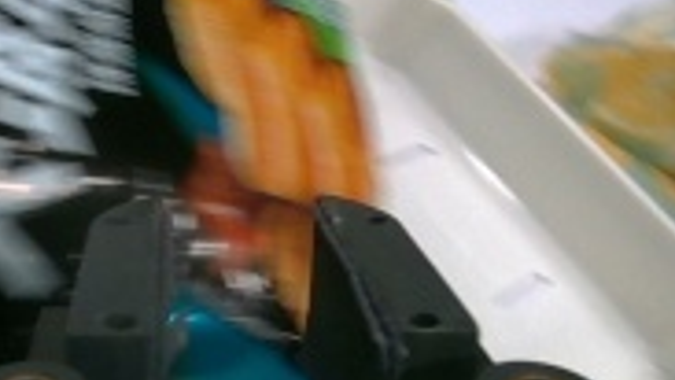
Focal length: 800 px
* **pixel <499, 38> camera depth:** 0.432 meters
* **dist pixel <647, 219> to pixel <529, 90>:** 0.061 meters
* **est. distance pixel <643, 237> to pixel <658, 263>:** 0.010 meters
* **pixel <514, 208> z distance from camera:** 0.323 meters
